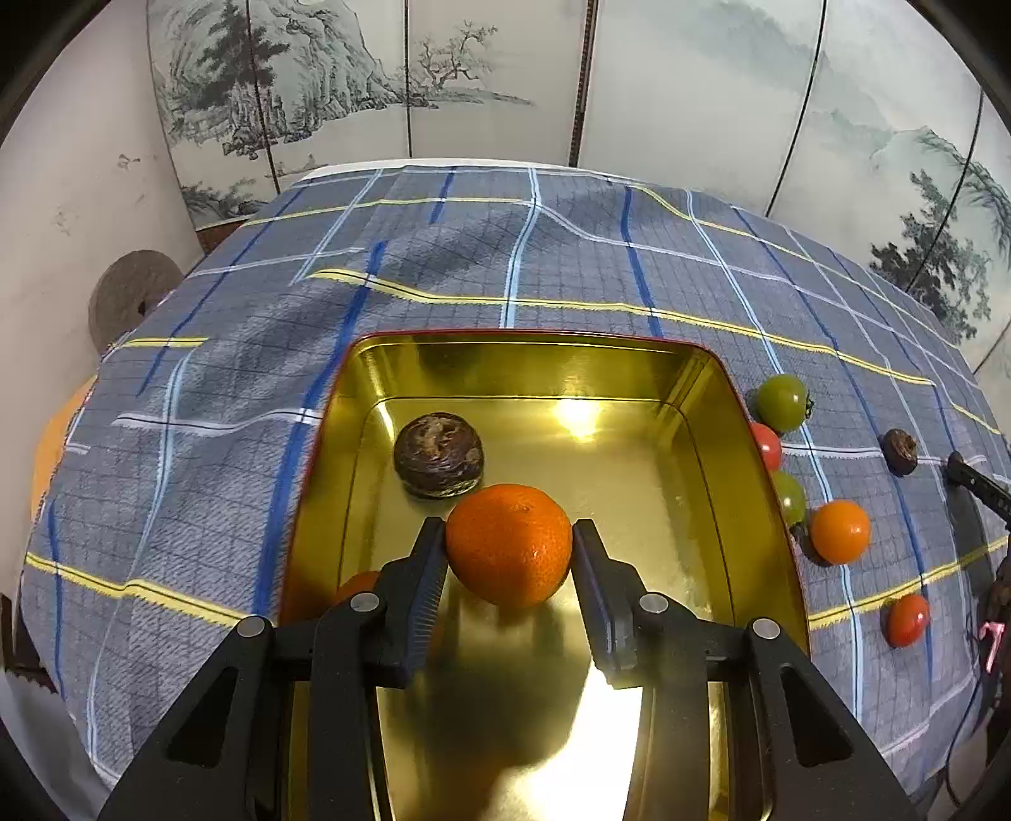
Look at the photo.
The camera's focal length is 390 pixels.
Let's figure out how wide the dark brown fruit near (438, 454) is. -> 3.8 cm
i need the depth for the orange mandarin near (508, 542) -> 10.0 cm
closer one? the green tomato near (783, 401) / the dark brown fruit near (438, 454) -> The dark brown fruit
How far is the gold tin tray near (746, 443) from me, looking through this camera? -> 14.4 cm
